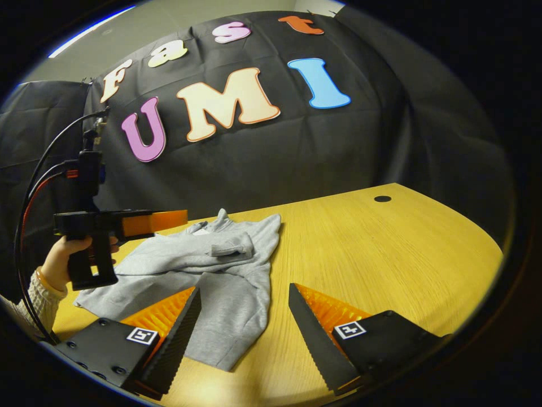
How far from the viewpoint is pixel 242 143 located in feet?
2.077

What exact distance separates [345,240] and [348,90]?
0.651 metres

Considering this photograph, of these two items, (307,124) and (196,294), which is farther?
(307,124)

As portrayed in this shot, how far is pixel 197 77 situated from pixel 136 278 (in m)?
0.860

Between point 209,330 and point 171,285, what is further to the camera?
point 171,285

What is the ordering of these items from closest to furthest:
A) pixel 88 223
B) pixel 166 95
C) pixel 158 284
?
pixel 88 223, pixel 158 284, pixel 166 95

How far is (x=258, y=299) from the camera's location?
0.721ft

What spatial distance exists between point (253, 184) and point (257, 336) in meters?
0.583

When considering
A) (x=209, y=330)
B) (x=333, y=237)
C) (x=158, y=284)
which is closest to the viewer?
(x=209, y=330)

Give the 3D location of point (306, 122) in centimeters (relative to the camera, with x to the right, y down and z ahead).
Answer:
(13.9, -33.1, 59.6)

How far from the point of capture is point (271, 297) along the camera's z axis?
0.752 feet

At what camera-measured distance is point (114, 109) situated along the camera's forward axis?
568 millimetres

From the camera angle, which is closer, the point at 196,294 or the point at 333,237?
the point at 196,294

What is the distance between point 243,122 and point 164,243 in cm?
55.1

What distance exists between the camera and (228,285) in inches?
10.18

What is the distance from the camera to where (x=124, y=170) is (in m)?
0.684

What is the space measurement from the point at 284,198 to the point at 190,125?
50.5 centimetres

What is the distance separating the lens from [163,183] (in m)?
0.700

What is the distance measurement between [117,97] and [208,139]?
0.706m

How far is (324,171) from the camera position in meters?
0.646

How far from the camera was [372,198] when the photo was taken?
540mm

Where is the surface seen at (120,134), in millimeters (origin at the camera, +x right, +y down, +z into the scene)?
(-743, -420, 618)

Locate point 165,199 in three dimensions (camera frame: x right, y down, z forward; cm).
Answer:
(-47.7, -2.2, 72.4)
